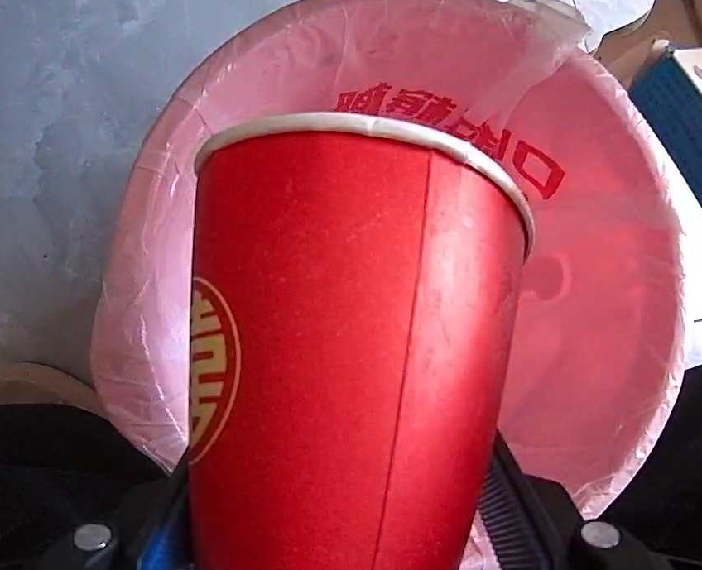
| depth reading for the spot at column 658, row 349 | 8.5 inches |
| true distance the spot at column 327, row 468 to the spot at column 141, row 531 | 1.4 inches |
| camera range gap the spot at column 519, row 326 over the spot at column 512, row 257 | 9.3 inches |
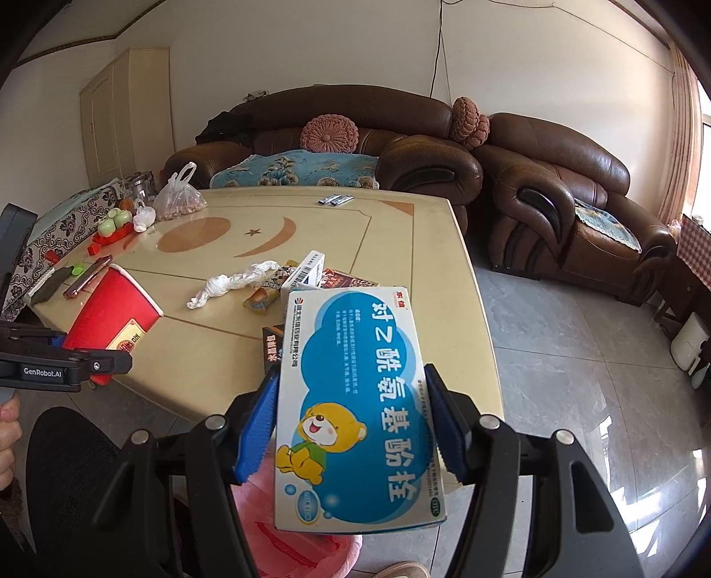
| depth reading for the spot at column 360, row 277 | 17.2 inches |
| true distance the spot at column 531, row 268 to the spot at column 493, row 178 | 20.5 inches |
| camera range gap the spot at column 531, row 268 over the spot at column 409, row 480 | 45.7 inches |
